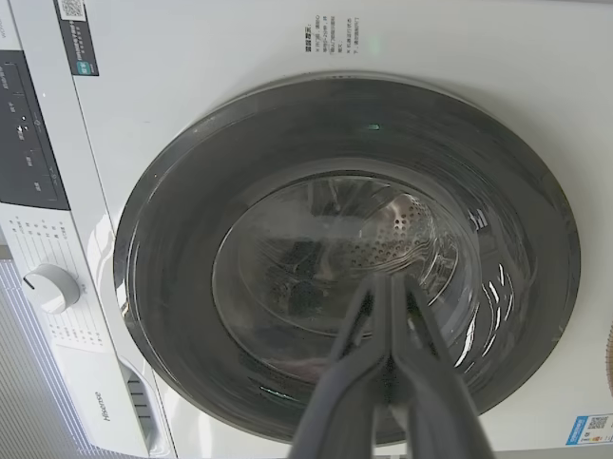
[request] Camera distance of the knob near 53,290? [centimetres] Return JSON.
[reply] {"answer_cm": 48.3}
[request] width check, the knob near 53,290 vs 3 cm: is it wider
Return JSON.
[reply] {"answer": true}
